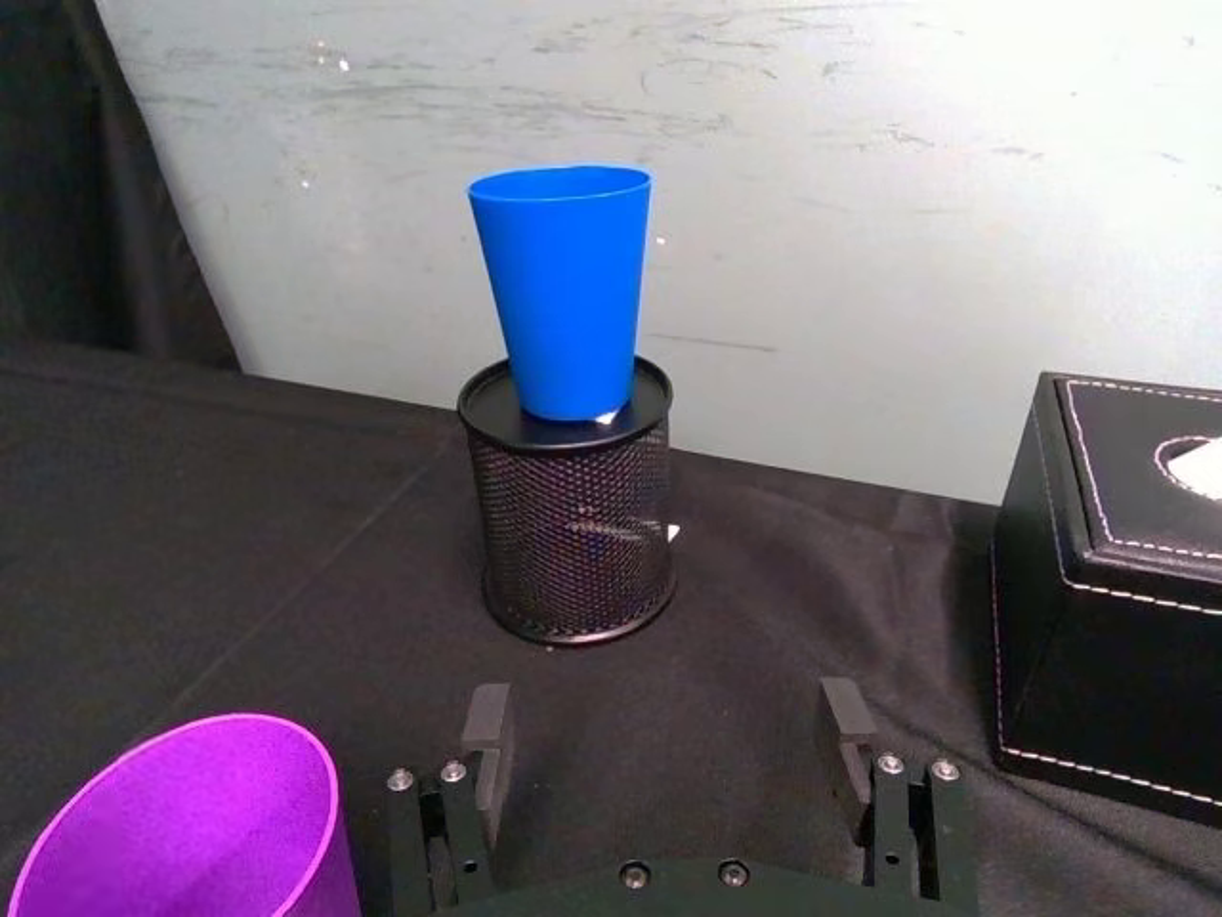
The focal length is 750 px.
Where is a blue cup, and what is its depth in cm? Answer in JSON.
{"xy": [562, 230], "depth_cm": 23.5}
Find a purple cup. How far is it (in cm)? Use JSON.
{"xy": [214, 820], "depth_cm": 19.1}
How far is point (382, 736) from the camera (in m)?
0.277
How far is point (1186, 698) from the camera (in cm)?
21.7
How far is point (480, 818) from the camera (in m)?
0.133
